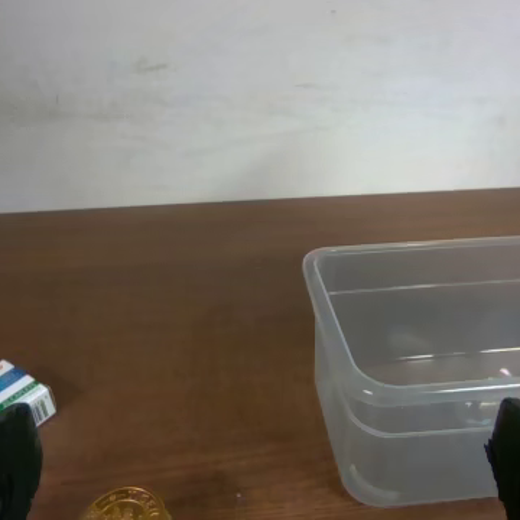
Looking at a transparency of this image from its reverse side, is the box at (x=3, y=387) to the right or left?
Right.
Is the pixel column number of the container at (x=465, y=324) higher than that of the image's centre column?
Yes.
